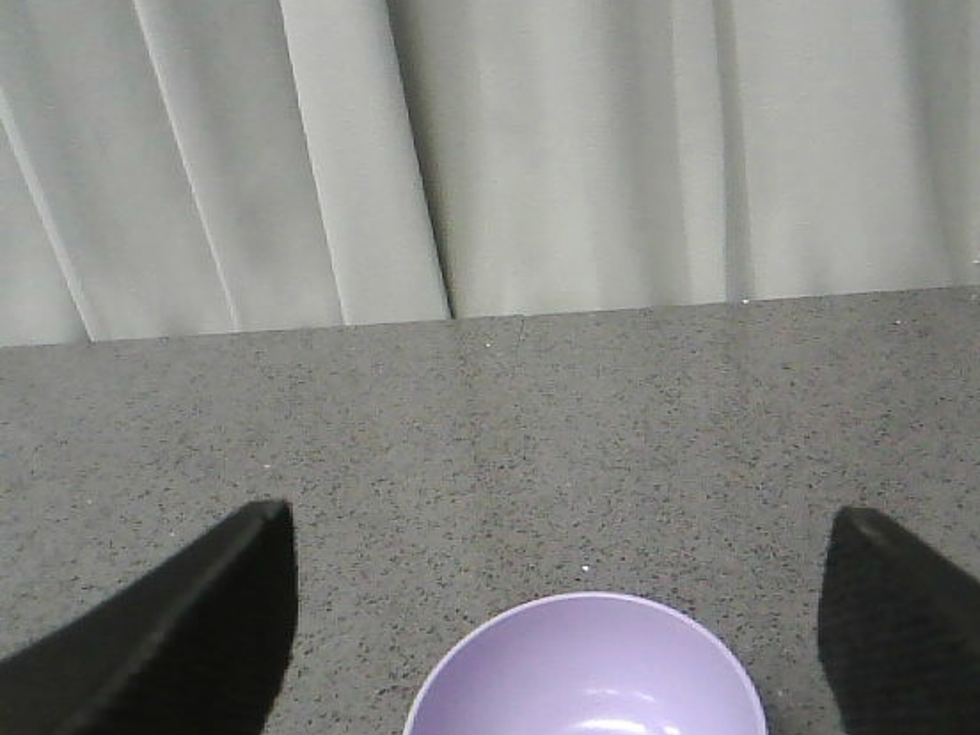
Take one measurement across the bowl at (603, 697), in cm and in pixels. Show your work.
Real span: about 12.9 cm
Opposite edges: (418, 697), (757, 697)
Span in the image = 757 - 418 = 339 px
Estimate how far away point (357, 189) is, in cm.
70.8
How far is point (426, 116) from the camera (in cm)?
70.2
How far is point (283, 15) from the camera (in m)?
0.650
